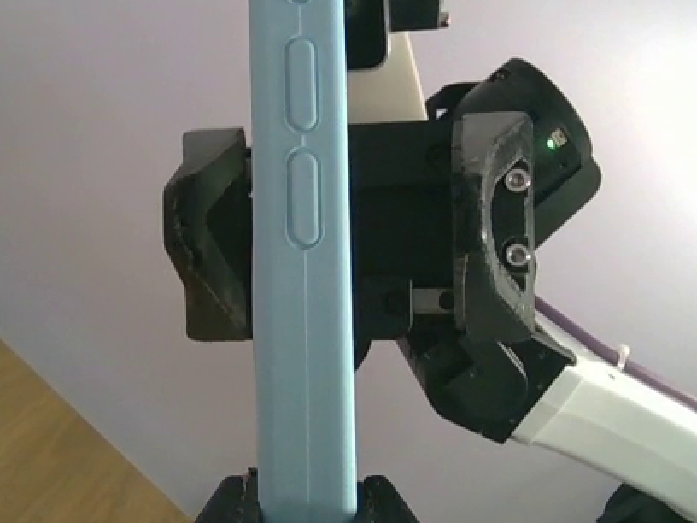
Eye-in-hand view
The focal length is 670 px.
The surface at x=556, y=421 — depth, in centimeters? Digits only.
35
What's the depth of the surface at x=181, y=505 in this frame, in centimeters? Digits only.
77
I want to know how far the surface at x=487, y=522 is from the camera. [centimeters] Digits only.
79
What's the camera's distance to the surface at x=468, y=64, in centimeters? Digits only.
68
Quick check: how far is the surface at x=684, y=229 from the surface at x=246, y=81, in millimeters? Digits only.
480
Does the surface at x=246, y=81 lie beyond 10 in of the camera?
yes
